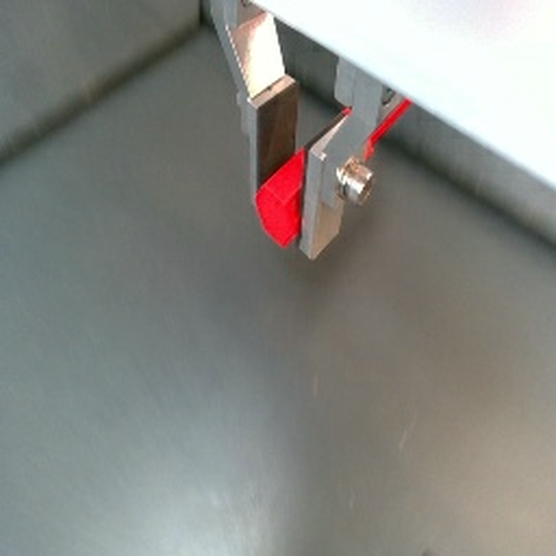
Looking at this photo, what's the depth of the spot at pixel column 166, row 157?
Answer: Somewhere near 21.6 cm.
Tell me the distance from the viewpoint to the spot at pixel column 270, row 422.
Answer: Looks like 14.1 cm.
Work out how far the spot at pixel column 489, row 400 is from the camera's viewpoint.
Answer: Depth: 14.2 cm.
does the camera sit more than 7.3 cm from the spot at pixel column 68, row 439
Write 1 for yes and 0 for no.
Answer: 1
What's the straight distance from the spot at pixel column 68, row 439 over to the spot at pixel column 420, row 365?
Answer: Around 15.2 cm.
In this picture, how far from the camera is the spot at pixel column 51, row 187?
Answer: I'd estimate 20.7 cm.
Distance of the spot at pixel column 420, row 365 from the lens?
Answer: About 15.0 cm from the camera.
